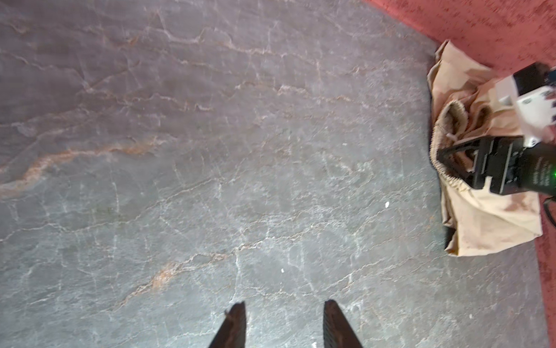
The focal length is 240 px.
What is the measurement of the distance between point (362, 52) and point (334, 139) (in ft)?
0.456

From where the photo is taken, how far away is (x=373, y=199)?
312 mm

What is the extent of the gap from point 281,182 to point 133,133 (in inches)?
5.48

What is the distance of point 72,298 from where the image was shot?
17.3 cm

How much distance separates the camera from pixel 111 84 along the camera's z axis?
0.664ft

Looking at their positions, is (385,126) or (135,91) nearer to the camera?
(135,91)

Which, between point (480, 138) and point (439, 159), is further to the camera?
point (439, 159)

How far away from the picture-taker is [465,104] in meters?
0.383

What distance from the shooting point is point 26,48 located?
18.3cm

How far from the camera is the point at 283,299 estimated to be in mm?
240

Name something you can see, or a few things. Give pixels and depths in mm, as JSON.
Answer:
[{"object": "beige shorts", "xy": [496, 223], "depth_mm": 395}]

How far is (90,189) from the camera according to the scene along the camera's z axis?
0.186 metres

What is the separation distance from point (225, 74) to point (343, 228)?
0.669 feet

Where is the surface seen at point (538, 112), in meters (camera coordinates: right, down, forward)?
(0.303, -0.066, 0.273)

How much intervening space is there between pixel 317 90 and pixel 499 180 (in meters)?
0.246

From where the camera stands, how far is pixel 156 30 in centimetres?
22.5

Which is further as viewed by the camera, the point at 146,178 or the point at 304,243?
the point at 304,243

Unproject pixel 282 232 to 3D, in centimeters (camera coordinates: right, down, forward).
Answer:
(0.5, 5.6, 25.0)
